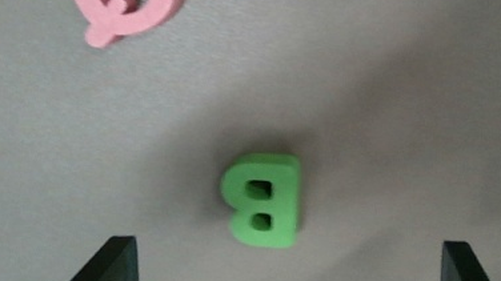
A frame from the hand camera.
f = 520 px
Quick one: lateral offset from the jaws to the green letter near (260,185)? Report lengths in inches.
Left: 0.4 in.
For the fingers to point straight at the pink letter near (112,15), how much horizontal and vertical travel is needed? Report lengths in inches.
Left: 2.2 in, then up: 3.1 in.
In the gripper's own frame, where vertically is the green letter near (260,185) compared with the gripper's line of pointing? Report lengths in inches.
Up: 0.8 in.
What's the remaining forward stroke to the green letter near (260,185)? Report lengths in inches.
0.6 in.
